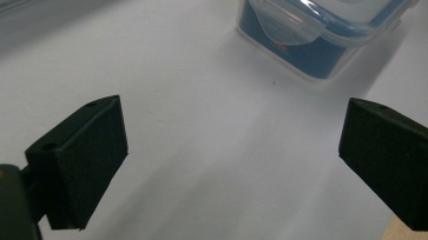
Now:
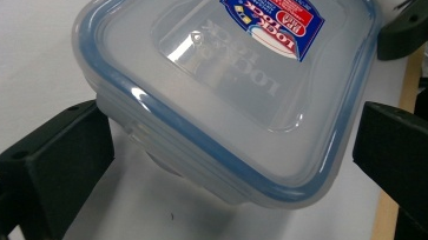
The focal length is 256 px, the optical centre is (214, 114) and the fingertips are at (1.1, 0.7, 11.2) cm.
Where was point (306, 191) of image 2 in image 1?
[371, 25]
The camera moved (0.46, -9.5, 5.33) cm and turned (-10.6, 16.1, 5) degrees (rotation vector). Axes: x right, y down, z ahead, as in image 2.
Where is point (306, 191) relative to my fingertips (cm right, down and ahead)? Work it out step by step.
In image 1: (371, 25)
Lens distortion: small
Without the rotation = (371, 25) rotated by (10.6, -16.1, -5) degrees = (284, -28)
Shift in y = -28 − 191 = -219 px
Pixels from centre = -28 − 114 = -142 px
Depth = (focal length × move down − pixels from centre × move ahead) / shift = (256 × (-9.5) − (-142) × 5.33) / (-219) = (-2432 − (-756.86)) / (-219) = -1675.14 / (-219) = 7.6 cm
Right of the camera = (x − centre x) × depth / focal length = (306 − 214) × 7.6 / 256 = 2.7 cm
Down from the camera = (y − centre y) × depth / focal length = (191 − 114) × 7.6 / 256 = 2.3 cm
Offset = (right, down, depth) − fingertips = (2.7, 2.3, 7.6) − (1.1, 0.7, 11.2) = (1.6, 1.6, -3.6) cm
Would closing now pinch that exact spot? maybe
